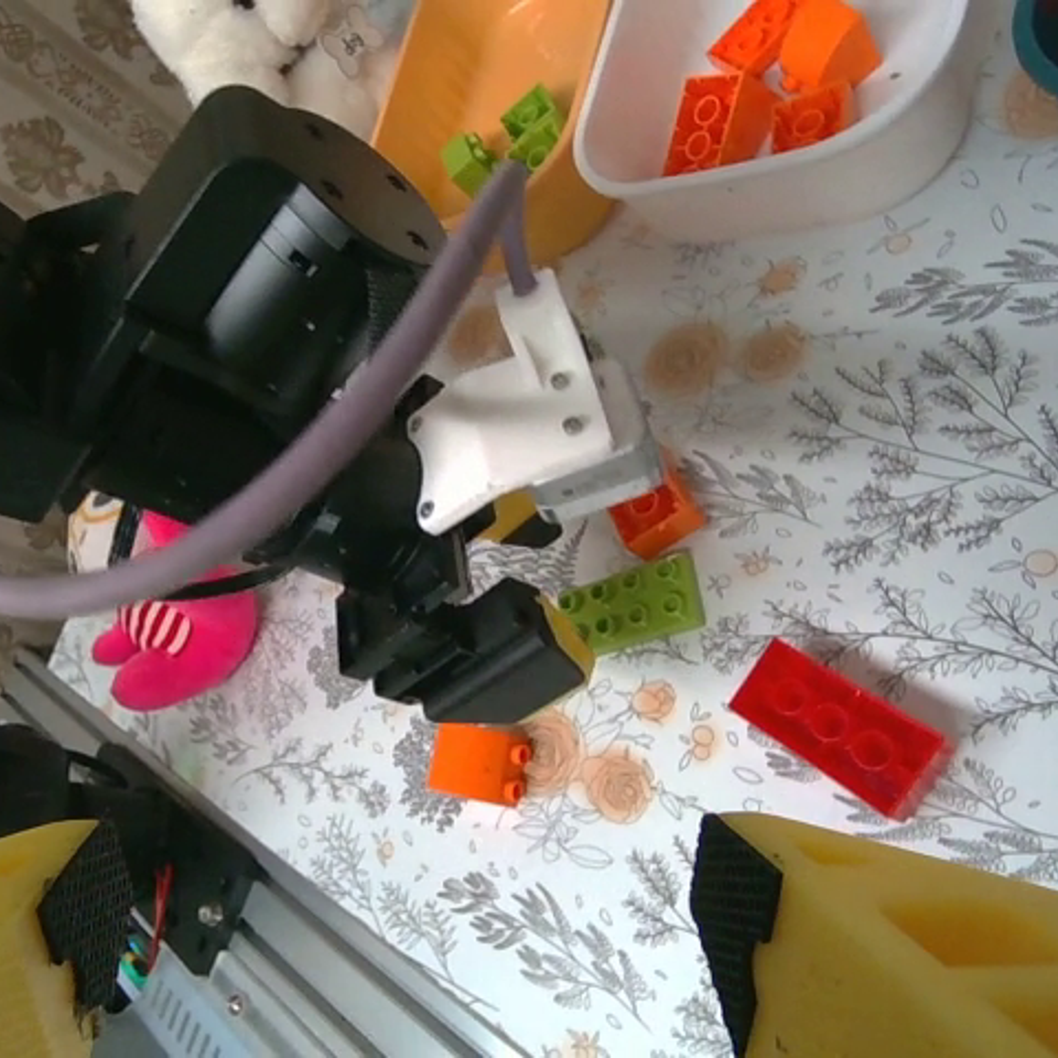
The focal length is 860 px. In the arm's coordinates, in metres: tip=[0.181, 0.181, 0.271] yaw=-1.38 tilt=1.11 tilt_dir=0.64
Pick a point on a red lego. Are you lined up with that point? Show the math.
Red lego: at (876, 750)
Going straight down, the gripper lands at: (965, 936)
Gap right in the image ≈ -0.005 m
Gap up in the image ≈ 0.055 m
Image right, in the arm's axes = (cos(yaw), sin(yaw)) = (cos(-1.38), sin(-1.38)) = (0.190, -0.982)
Image up, in the arm's axes = (-sin(yaw), cos(yaw)) = (0.982, 0.190)
Move = gap right * image right + gap up * image up = -0.005 * (0.190, -0.982) + 0.055 * (0.982, 0.190) = (0.053, 0.015) m
Goal = tip + move = (0.181, 0.181) + (0.053, 0.015) = (0.234, 0.196) m
Length of the move = sqrt(0.053^2 + 0.015^2) = 0.055 m
Lined up (within 0.02 m)? 0.055 >= 0.02, so no
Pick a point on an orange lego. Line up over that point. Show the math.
Orange lego: at (479, 761)
Going straight down, the gripper lands at: (965, 936)
Gap right in the image ≈ -0.164 m
Gap up in the image ≈ 0.079 m
Image right, in the arm's axes = (cos(yaw), sin(yaw)) = (cos(-1.38), sin(-1.38)) = (0.190, -0.982)
Image up, in the arm's axes = (-sin(yaw), cos(yaw)) = (0.982, 0.190)
Move = gap right * image right + gap up * image up = -0.164 * (0.190, -0.982) + 0.079 * (0.982, 0.190) = (0.046, 0.176) m
Goal = tip + move = (0.181, 0.181) + (0.046, 0.176) = (0.227, 0.357) m
Length of the move = sqrt(0.046^2 + 0.176^2) = 0.182 m
Lined up to begin with (within 0.02 m)? 0.182 >= 0.02, so no
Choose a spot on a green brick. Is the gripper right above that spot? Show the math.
Green brick: at (646, 605)
Going straight down, the gripper lands at: (965, 936)
Gap right in the image ≈ -0.080 m
Gap up in the image ≈ 0.132 m
Image right, in the arm's axes = (cos(yaw), sin(yaw)) = (cos(-1.38), sin(-1.38)) = (0.190, -0.982)
Image up, in the arm's axes = (-sin(yaw), cos(yaw)) = (0.982, 0.190)
Move = gap right * image right + gap up * image up = -0.080 * (0.190, -0.982) + 0.132 * (0.982, 0.190) = (0.114, 0.104) m
Goal = tip + move = (0.181, 0.181) + (0.114, 0.104) = (0.295, 0.285) m
Length of the move = sqrt(0.114^2 + 0.104^2) = 0.154 m
Lined up (within 0.02 m)? 0.154 >= 0.02, so no
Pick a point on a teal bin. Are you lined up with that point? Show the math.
Teal bin: at (1043, 45)
Going straight down, the gripper lands at: (965, 936)
Gap right in the image ≈ 0.112 m
Gap up in the image ≈ 0.258 m
Image right, in the arm's axes = (cos(yaw), sin(yaw)) = (cos(-1.38), sin(-1.38)) = (0.190, -0.982)
Image up, in the arm's axes = (-sin(yaw), cos(yaw)) = (0.982, 0.190)
Move = gap right * image right + gap up * image up = 0.112 * (0.190, -0.982) + 0.258 * (0.982, 0.190) = (0.275, -0.061) m
Goal = tip + move = (0.181, 0.181) + (0.275, -0.061) = (0.456, 0.120) m
Length of the move = sqrt(0.275^2 + (-0.061)^2) = 0.282 m
Lined up (within 0.02 m)? 0.282 >= 0.02, so no
